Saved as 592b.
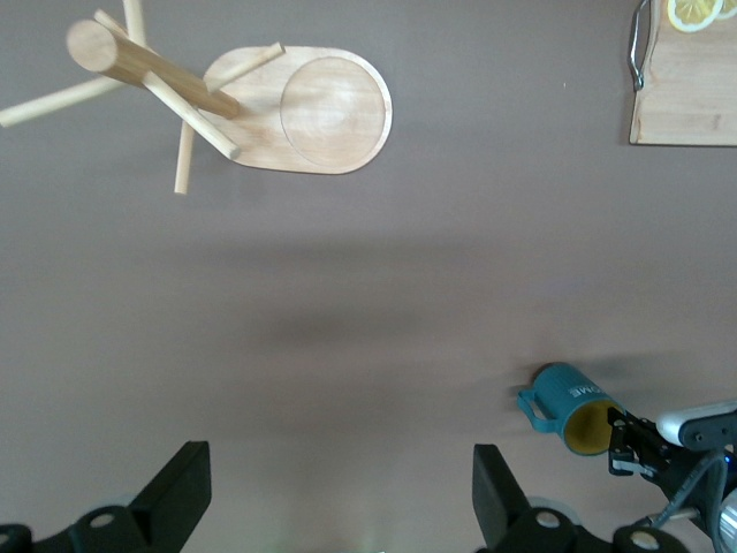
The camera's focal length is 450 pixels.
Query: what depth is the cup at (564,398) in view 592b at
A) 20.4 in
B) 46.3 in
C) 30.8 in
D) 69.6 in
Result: A
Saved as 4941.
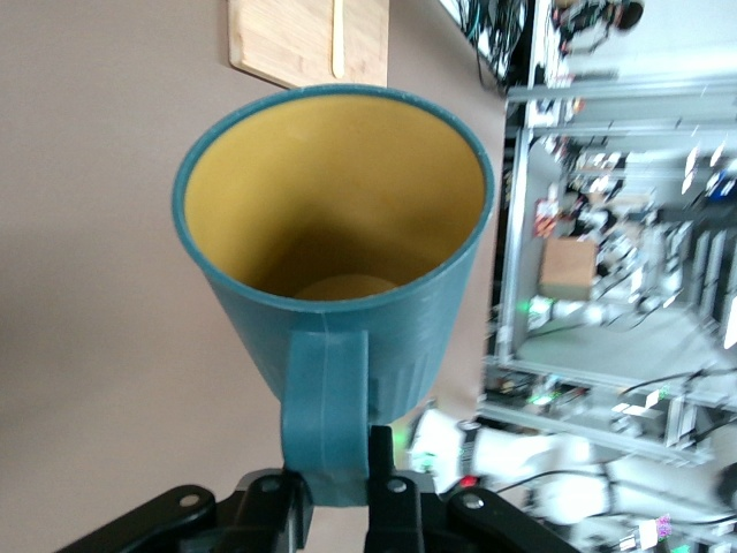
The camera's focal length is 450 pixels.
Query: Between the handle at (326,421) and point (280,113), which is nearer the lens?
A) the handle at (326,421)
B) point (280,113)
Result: A
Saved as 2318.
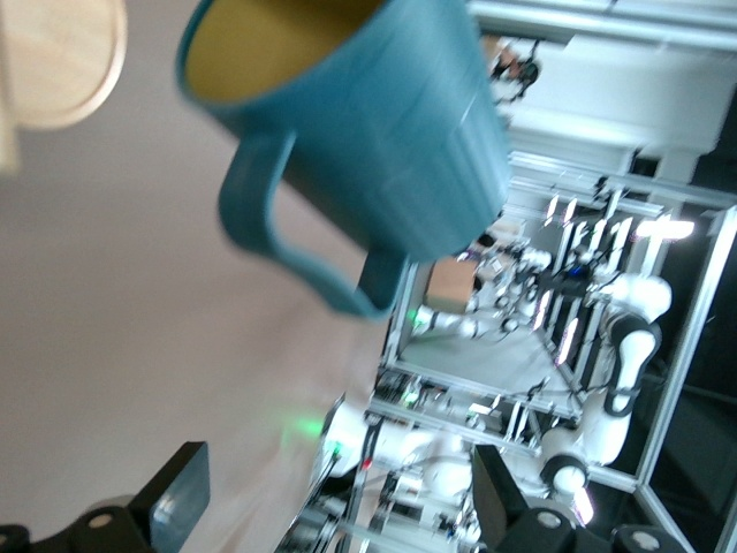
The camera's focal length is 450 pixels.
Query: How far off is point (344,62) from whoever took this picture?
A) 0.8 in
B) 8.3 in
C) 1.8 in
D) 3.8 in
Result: D
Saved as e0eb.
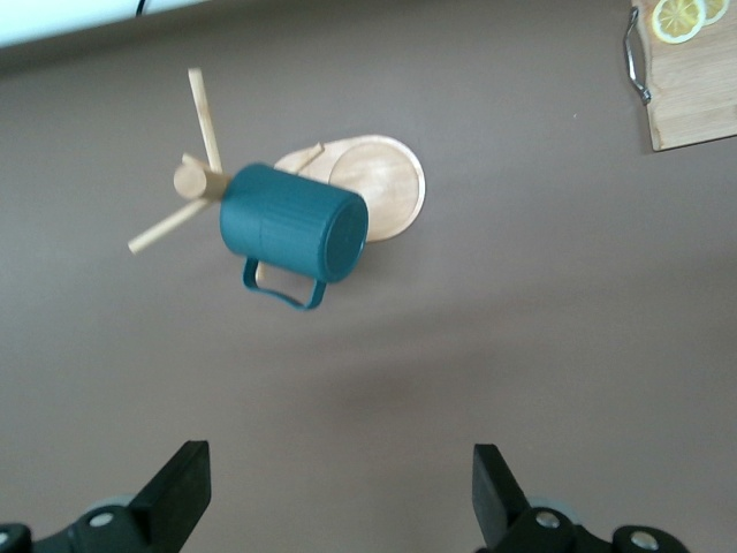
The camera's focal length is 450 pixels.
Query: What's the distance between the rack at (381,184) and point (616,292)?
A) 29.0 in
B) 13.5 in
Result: B
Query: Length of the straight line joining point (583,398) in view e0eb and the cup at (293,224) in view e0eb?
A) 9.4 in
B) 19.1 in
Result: B
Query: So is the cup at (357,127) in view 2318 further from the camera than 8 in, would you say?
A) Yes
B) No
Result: B
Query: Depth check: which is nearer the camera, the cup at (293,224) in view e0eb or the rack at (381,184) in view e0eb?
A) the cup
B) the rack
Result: A
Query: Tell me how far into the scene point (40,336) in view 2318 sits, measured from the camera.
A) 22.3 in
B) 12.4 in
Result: B
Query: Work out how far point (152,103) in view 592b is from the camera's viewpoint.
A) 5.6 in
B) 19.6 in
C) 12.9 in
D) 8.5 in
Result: B
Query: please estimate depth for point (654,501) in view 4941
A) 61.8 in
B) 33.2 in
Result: B
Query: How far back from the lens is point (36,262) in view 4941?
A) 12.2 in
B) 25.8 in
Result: A
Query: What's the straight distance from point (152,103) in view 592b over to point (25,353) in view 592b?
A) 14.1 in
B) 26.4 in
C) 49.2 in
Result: A
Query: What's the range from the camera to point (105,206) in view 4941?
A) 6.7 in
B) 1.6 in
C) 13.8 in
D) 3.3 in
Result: C
